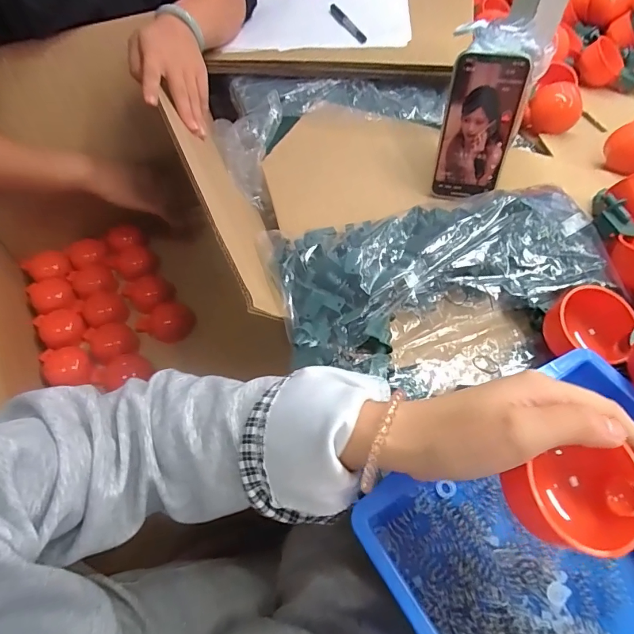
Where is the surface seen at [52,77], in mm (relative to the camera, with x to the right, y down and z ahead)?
(-399, -362, 626)

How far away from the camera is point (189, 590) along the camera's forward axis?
437 mm

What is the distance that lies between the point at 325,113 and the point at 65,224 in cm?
44.8

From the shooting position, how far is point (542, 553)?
0.949ft

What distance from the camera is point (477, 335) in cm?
39.0

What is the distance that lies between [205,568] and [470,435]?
397mm

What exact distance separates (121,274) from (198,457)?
523 millimetres

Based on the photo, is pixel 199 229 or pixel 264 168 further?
pixel 199 229

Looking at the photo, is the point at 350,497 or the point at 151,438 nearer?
the point at 350,497

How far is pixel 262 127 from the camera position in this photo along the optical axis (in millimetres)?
549

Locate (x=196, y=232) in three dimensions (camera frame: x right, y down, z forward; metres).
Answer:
(-0.221, -0.156, 0.760)

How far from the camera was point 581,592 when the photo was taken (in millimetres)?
275

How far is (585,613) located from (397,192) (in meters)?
0.528

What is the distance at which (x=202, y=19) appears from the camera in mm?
673

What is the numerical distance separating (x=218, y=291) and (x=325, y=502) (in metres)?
0.591

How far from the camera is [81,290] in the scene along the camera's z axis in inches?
26.49

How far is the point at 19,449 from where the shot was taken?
0.225m

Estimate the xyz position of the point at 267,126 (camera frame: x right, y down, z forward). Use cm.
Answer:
(-6.6, -25.3, 55.0)

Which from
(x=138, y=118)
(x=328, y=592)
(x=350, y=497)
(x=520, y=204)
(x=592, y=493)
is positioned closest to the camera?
(x=592, y=493)

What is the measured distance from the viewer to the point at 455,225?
0.389 metres

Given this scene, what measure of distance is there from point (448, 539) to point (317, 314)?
206 millimetres

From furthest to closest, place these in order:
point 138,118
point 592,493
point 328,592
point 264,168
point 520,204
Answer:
point 138,118
point 264,168
point 520,204
point 328,592
point 592,493

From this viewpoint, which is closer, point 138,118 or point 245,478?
point 245,478
